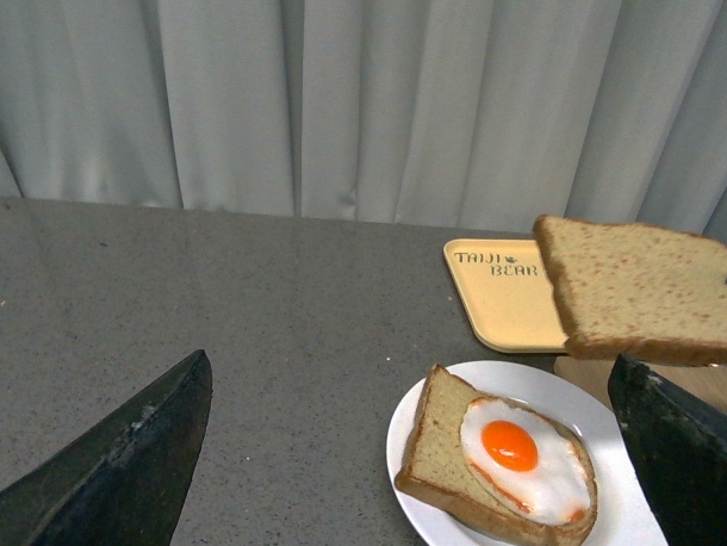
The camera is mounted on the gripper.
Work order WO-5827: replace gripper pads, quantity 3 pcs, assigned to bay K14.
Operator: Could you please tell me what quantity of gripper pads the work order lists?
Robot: The work order lists a quantity of 3 pcs.
Operator: Which sits further from the lens, the point at (132, 177) or the point at (112, 308)?
Robot: The point at (132, 177).
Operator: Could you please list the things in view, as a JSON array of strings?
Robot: ["slice of bread with a fried egg on it", "slice of bread above the table", "white plate", "yellow board with lettering", "dark grey table", "light grey curtain", "black gripper fingers"]
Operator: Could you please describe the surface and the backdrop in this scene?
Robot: The surface is a dark grey, speckled tabletop with a light grey curtain behind it.
Operator: Tell me the distance from the viewpoint to the point at (521, 22). (in mm) No need to be exact.
Robot: ~579 mm.
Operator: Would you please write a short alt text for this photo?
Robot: A robot gripper's view of a fried egg on bread on a plate, with another slice of bread above the table.
Operator: How far away from the viewer does the table at (221, 286) sit? (in mm) No need to be exact.
Robot: ~576 mm.
Operator: Can you measure the point at (430, 316) to the point at (453, 484)? (in mm) No need to be exact.
Robot: ~250 mm.
